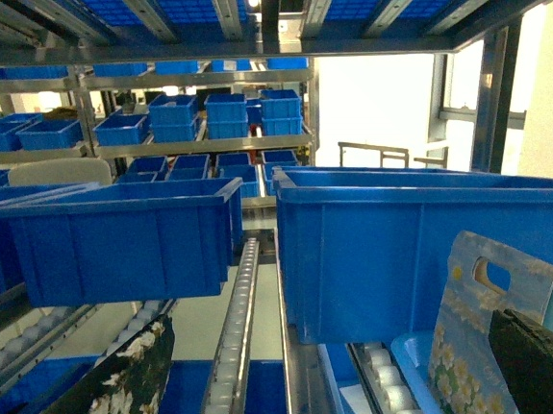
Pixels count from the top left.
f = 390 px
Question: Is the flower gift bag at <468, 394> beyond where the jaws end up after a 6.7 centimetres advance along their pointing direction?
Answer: yes

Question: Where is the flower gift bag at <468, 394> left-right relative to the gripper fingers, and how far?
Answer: Maybe 118 millimetres to the right.

